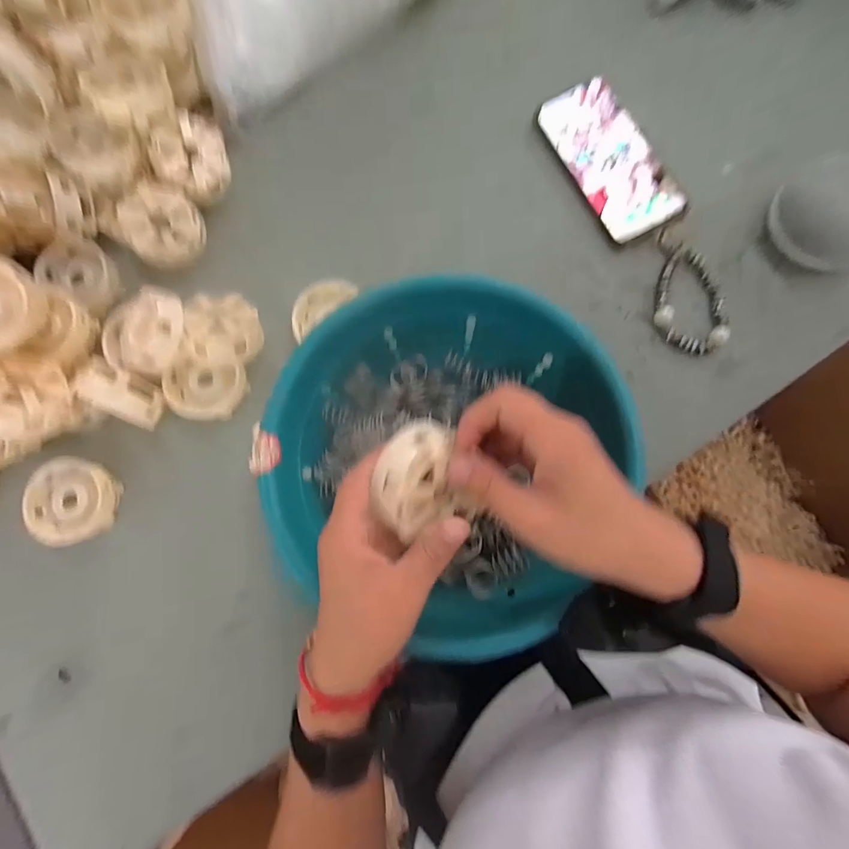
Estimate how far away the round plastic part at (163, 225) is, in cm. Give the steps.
Edges: (109, 225), (205, 225)
Physical span across the line of sight ≈ 9.0 cm
Span in pixels = 205 - 109 = 96 px
Focal length ≈ 420 px
Depth = focal length · physical span / span in pixels = 420 · 9.0 / 96 = 39.4 cm
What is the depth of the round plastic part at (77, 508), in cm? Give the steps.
Edges: (21, 502), (120, 502)
Physical span across the line of sight ≈ 8.7 cm
Span in pixels = 120 - 21 = 99 px
Depth = focal length · physical span / span in pixels = 420 · 8.7 / 99 = 36.9 cm
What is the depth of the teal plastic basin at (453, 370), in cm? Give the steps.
Edges: (257, 477), (645, 477)
Physical span across the line of sight ≈ 31.4 cm
Span in pixels = 645 - 257 = 388 px
Depth = focal length · physical span / span in pixels = 420 · 31.4 / 388 = 34.0 cm
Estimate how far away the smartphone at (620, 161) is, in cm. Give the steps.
Edges: (566, 91), (655, 229)
Physical span across the line of sight ≈ 16.0 cm
Span in pixels = √((655 - 566)² + (229 - 91)²) = 164 px
Depth = focal length · physical span / span in pixels = 420 · 16.0 / 164 = 41.0 cm
